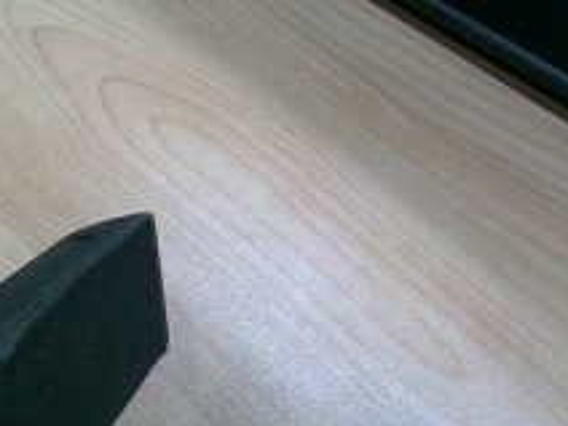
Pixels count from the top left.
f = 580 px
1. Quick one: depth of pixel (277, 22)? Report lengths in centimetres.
28.4 centimetres
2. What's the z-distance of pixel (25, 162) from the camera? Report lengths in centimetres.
21.0 centimetres
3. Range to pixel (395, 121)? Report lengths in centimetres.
24.8 centimetres
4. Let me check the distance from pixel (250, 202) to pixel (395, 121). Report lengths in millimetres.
78 millimetres
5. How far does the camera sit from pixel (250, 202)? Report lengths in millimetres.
210 millimetres
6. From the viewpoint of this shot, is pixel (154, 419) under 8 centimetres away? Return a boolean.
False
